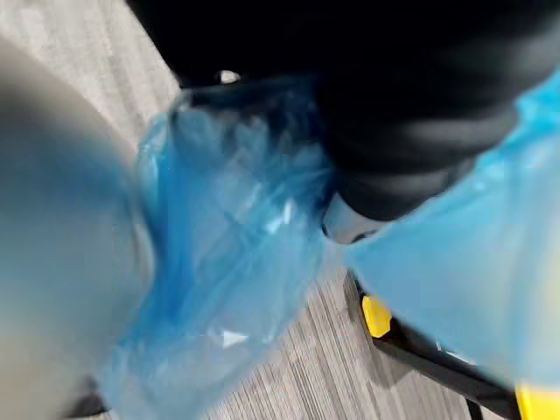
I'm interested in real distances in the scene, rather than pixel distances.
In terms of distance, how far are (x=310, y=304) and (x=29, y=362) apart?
611mm

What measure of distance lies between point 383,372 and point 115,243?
0.874 m

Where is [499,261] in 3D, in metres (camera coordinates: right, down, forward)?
(0.122, 0.026, 0.153)

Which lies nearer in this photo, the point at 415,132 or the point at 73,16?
the point at 415,132

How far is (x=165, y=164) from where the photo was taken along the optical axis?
0.085 meters

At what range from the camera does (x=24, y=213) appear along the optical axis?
0.472ft

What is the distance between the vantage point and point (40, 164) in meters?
0.172

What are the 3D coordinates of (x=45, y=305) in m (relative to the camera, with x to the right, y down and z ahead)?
(-0.123, 0.045, 0.132)

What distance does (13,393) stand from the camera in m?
0.146

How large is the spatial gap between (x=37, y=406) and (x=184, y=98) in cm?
20.8

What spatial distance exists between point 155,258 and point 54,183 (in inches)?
4.62

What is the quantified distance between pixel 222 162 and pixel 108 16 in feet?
2.232

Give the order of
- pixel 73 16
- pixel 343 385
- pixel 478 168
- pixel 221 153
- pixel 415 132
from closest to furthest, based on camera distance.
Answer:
1. pixel 415 132
2. pixel 221 153
3. pixel 478 168
4. pixel 73 16
5. pixel 343 385

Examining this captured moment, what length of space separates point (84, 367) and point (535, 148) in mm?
270

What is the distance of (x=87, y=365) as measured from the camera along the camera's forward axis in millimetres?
159

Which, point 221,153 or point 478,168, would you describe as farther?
point 478,168

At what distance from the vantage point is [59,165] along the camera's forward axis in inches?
6.87

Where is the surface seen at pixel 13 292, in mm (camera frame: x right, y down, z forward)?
(-136, 38, 129)

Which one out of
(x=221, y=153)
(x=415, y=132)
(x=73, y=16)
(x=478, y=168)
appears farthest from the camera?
(x=73, y=16)

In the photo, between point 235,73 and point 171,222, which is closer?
point 235,73

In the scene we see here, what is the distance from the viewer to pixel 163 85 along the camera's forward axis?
0.563 m

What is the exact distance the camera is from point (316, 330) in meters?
0.701

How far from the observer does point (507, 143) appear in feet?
0.401
